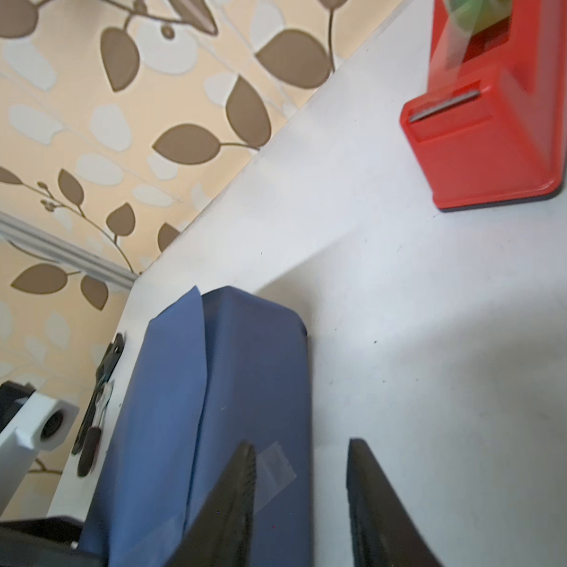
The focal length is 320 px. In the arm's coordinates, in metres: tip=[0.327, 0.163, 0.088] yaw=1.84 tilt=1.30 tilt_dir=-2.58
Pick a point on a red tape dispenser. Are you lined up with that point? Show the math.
Red tape dispenser: pixel (489, 123)
Going straight down, the gripper lands at: (431, 489)
Offset right in the image ≈ 0.087 m
Offset up in the image ≈ 0.106 m
Image right, in the arm's axes = (cos(yaw), sin(yaw)) = (cos(1.84), sin(1.84)) = (-0.266, 0.964)
Image up, in the arm's axes = (-sin(yaw), cos(yaw)) = (-0.964, -0.266)
Move = offset right × image right + offset up × image up = 0.087 × (-0.266, 0.964) + 0.106 × (-0.964, -0.266) = (-0.125, 0.056) m
New position = tip + move = (0.327, 0.163) + (-0.125, 0.056) = (0.202, 0.219) m
Distance to move = √((-0.125)² + 0.056²) = 0.137 m
Lined up (within 0.02 m)? 0.137 ≥ 0.02, so no
